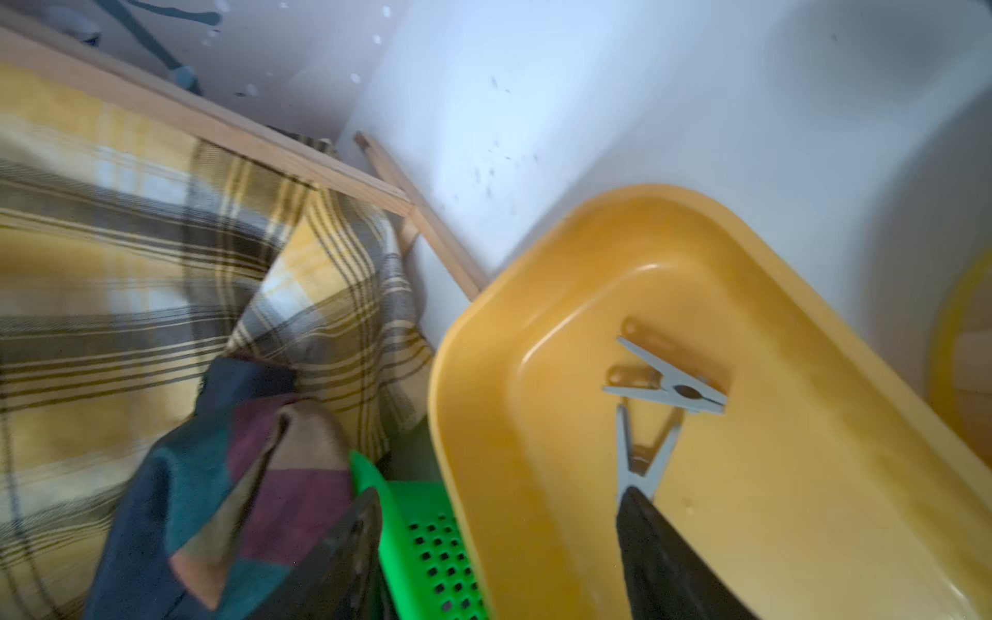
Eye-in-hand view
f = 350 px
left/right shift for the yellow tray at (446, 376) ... 3.0 cm to the left
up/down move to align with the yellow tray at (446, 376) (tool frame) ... 3.1 cm down
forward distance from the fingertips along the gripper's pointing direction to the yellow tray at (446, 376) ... 9.4 cm
